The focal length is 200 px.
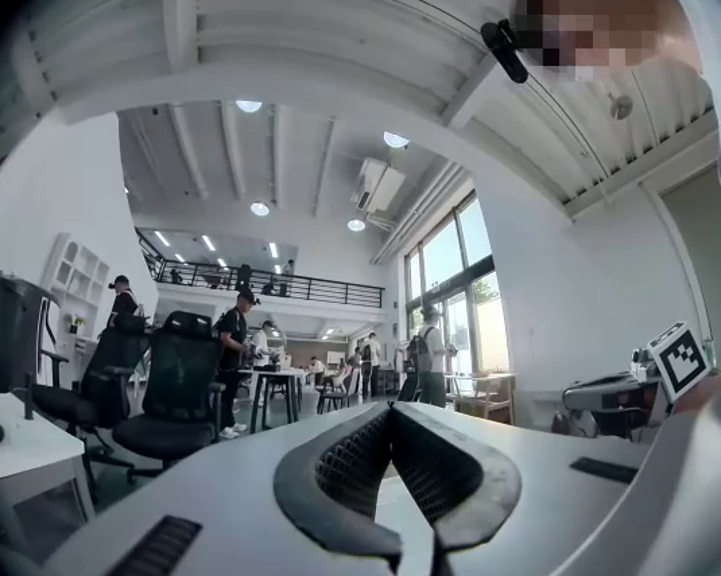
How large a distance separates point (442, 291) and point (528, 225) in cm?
262.4

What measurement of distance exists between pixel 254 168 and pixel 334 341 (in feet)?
22.943

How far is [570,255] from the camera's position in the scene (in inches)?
69.76

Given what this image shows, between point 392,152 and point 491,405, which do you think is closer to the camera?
point 491,405

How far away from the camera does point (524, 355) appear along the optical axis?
7.191 ft

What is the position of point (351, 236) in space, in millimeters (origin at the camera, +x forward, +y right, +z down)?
(8079, -392, -2068)

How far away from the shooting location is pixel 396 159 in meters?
5.067

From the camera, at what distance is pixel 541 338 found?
2017 millimetres

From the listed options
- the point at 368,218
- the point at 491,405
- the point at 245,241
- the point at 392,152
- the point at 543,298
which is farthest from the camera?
the point at 245,241

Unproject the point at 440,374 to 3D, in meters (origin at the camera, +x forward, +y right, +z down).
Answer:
(2.100, 0.903, 1.003)

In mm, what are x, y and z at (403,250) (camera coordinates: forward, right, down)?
(6877, 1465, -1294)

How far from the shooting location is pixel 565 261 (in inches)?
72.39

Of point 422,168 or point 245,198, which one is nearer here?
point 422,168

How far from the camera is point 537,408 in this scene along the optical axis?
1.711m

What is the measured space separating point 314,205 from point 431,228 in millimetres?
4331

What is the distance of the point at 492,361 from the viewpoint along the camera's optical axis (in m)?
3.036

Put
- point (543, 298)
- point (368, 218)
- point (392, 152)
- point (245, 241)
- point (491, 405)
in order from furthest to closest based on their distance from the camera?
point (245, 241)
point (368, 218)
point (392, 152)
point (543, 298)
point (491, 405)

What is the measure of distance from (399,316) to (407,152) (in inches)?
185.94

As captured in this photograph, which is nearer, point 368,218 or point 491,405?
point 491,405

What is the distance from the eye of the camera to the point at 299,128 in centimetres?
476.6

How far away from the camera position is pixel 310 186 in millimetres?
6619

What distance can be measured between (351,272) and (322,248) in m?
1.393

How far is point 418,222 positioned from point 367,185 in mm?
1844
